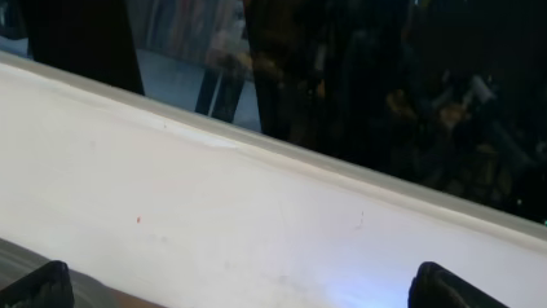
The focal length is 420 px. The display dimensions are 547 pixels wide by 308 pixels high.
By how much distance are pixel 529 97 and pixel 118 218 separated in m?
0.692

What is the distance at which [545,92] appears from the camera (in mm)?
643

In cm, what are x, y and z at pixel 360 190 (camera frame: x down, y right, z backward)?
(5.8, 13.5, -68.0)

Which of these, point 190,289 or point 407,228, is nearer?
point 407,228

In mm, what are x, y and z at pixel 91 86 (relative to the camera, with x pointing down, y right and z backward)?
(-113, -304, -671)

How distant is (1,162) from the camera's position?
28.00 inches

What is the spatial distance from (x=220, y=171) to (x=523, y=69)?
0.477m

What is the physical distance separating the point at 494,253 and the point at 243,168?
0.419 metres

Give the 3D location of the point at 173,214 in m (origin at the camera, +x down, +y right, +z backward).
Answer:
(0.105, -0.174, -0.726)

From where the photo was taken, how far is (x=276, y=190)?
69.2cm

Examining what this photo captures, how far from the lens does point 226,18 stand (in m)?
0.636

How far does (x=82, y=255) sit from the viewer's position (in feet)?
2.543

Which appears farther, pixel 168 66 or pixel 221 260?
pixel 221 260

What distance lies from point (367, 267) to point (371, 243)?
0.149 ft

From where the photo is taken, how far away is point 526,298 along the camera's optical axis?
72.1 centimetres

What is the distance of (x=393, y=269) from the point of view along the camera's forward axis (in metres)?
0.723

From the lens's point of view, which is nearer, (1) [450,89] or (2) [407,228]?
(1) [450,89]

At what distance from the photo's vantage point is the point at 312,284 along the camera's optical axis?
0.750m

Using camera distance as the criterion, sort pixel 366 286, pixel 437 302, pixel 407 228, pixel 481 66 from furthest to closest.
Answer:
1. pixel 366 286
2. pixel 407 228
3. pixel 481 66
4. pixel 437 302

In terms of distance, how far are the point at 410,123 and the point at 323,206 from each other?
0.189m

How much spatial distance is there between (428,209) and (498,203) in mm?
125

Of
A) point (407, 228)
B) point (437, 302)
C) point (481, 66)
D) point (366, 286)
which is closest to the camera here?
point (437, 302)

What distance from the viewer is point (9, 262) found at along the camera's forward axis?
44.3cm
